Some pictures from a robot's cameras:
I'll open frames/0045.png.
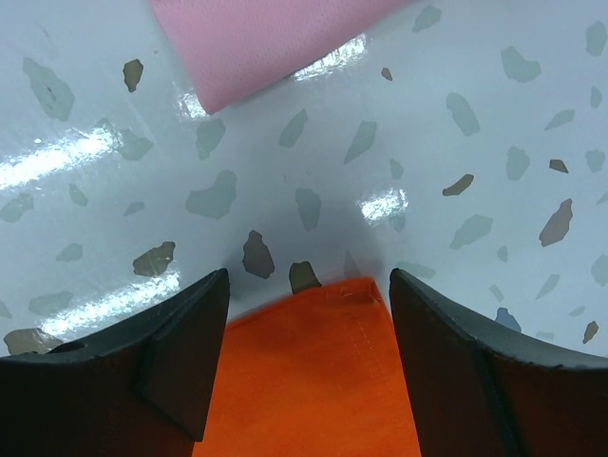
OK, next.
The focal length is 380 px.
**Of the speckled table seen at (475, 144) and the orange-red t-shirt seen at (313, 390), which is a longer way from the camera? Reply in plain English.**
Of the speckled table seen at (475, 144) and the orange-red t-shirt seen at (313, 390), the more distant from the viewpoint is the orange-red t-shirt.

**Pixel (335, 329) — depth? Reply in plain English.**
The estimated depth of pixel (335, 329) from the camera is 0.166m.

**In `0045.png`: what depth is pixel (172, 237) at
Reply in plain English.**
Pixel (172, 237) appears at a camera distance of 0.143m.

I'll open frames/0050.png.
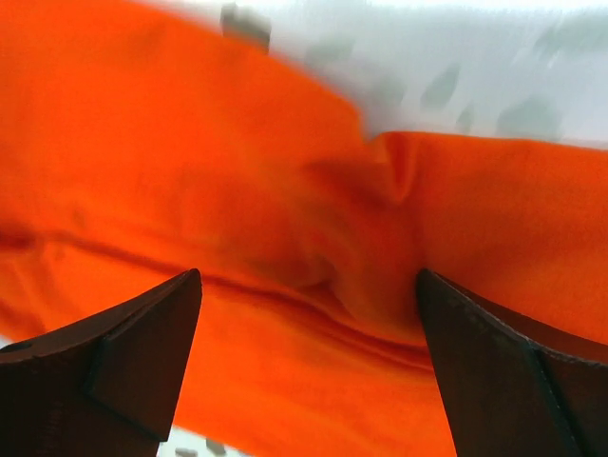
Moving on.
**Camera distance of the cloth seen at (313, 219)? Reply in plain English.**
The camera is separated from the cloth seen at (313, 219) by 0.143m.

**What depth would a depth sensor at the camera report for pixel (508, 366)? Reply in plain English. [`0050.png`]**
The camera sees pixel (508, 366) at a depth of 0.081m.

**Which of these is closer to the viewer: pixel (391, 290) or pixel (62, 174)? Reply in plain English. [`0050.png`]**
Between pixel (62, 174) and pixel (391, 290), the nearer to the camera turns out to be pixel (391, 290).

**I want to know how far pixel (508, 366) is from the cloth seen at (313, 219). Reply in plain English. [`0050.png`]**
The distance of pixel (508, 366) from the cloth seen at (313, 219) is about 0.083m.

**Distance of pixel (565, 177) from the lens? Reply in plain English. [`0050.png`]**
The estimated depth of pixel (565, 177) from the camera is 0.116m.

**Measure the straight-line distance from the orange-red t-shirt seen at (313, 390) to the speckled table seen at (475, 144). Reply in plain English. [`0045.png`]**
Measured point to point, the orange-red t-shirt seen at (313, 390) and the speckled table seen at (475, 144) are 0.130m apart.

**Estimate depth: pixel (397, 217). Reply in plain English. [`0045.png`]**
From where the picture was taken, pixel (397, 217) is about 0.154m away.

